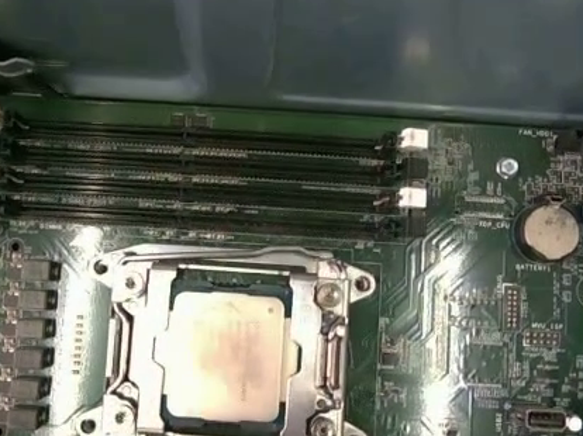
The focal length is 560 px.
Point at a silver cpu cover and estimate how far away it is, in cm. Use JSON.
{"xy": [227, 349], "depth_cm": 19.1}
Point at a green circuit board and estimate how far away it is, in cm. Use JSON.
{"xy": [473, 335], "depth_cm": 20.0}
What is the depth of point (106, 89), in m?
0.205
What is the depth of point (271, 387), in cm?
19.0
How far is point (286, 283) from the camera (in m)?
0.196
